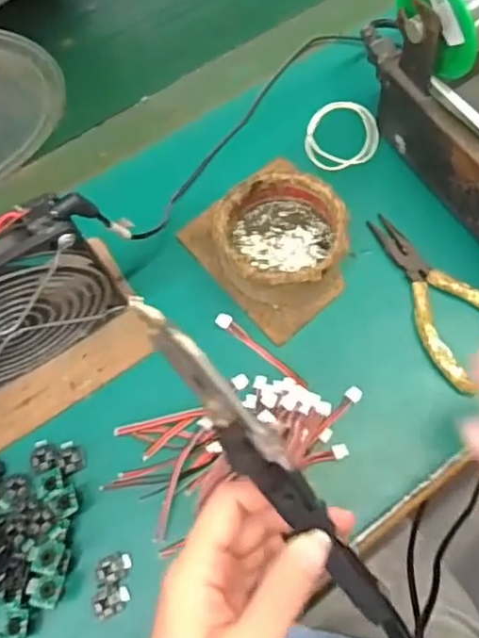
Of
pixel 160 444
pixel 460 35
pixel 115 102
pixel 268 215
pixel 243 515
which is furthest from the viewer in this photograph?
pixel 115 102

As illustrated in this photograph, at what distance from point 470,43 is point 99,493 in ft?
1.123

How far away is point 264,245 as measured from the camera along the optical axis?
0.419 meters

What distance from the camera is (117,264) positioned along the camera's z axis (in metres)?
0.429

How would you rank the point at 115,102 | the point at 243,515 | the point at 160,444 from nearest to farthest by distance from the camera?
the point at 243,515 → the point at 160,444 → the point at 115,102

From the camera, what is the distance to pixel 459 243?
0.412 meters

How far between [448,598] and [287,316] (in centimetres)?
31.4

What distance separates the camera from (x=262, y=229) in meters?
0.426

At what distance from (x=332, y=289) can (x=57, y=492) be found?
20.5 centimetres

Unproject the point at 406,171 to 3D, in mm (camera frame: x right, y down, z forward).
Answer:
(125, -111, 431)

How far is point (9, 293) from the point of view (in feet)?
1.075

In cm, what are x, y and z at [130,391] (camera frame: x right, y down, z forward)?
(-6.7, 4.2, 40.1)

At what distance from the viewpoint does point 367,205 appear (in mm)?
428

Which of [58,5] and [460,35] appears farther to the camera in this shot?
[58,5]

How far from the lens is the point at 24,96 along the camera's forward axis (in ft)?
1.318

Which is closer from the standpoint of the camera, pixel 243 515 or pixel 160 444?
pixel 243 515

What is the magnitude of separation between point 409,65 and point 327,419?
0.230m

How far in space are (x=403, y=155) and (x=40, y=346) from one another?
281mm

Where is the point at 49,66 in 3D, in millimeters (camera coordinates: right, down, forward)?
(-118, -161, 372)

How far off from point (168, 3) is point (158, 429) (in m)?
0.373

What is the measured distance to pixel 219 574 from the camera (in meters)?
0.278

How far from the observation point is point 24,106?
0.411m

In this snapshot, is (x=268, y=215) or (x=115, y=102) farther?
(x=115, y=102)
